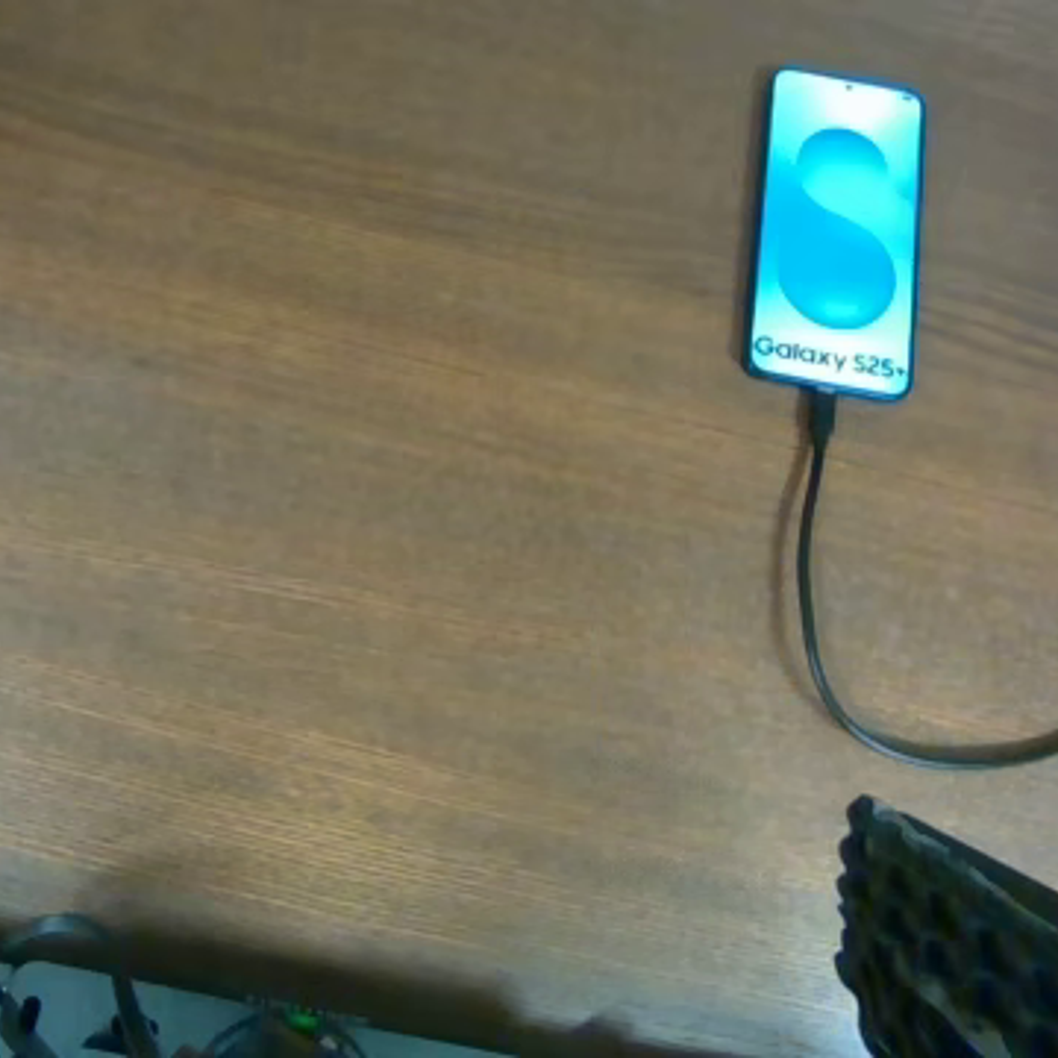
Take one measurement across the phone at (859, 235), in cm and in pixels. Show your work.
Physical size ≈ 7.4 cm
Edges: (759, 227), (917, 240)
Size in pixels = √((917 − 759)² + (240 − 227)²) = 159 px
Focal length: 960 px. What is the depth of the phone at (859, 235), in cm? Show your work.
Depth = focal length × physical size / size in pixels = 960 × 7.4 / 159 = 44.7 cm
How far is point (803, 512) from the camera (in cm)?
40.8
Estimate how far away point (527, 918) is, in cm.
36.3
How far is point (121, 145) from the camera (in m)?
0.41
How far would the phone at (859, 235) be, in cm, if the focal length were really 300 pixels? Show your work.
Depth = focal length × physical size / size in pixels = 300 × 7.4 / 159 = 14.0 cm
